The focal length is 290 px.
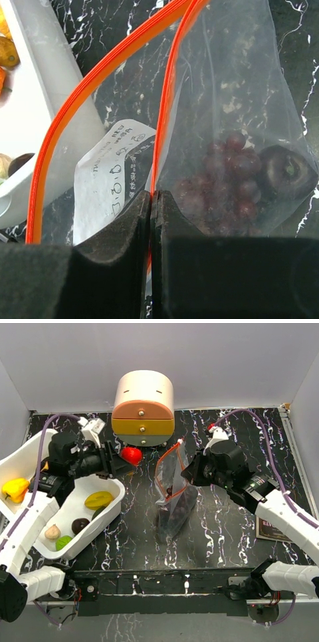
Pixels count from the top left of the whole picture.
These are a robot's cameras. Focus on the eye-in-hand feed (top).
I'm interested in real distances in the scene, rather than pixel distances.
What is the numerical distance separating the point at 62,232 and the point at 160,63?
311 millimetres

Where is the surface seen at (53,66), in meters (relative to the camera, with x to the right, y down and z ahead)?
(-0.138, -0.120, 0.377)

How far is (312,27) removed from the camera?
322mm

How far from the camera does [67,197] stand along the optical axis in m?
0.477

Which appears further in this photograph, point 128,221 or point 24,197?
point 24,197

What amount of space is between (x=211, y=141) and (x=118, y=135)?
7.04 inches

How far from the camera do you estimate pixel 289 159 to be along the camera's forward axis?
1.050ft

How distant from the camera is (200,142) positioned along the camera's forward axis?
0.375 m

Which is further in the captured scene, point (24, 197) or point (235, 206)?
point (24, 197)

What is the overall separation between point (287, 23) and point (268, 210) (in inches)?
8.76

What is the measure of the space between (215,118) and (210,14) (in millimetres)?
142

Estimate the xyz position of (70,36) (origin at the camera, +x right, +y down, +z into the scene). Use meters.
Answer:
(-0.157, -0.216, 0.513)

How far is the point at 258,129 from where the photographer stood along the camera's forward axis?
34.2cm

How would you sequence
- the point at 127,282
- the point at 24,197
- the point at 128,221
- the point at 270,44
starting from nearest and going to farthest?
the point at 127,282
the point at 128,221
the point at 270,44
the point at 24,197

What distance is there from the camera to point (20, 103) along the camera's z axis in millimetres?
554

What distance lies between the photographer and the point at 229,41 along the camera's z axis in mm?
369

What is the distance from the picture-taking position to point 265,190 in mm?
330
